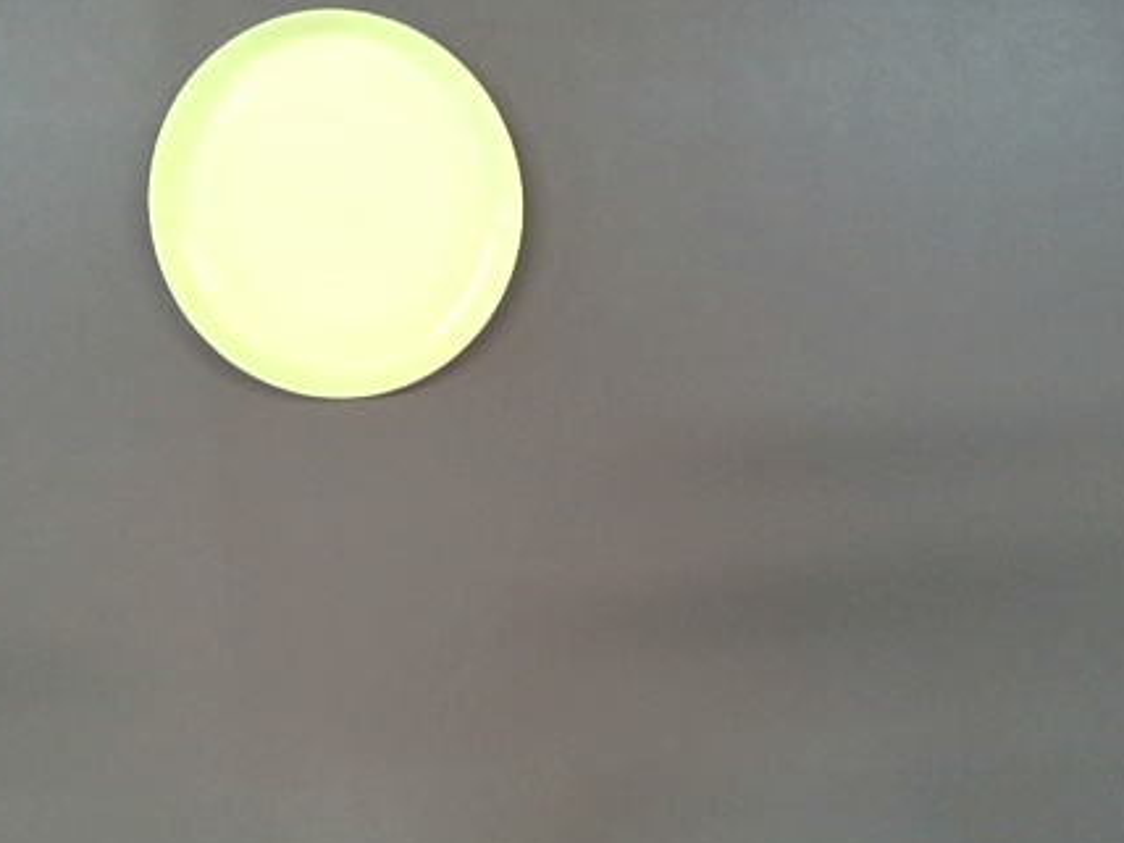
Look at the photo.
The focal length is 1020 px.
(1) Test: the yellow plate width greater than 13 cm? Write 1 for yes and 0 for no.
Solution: 1
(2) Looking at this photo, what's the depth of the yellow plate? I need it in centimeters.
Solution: 51.0
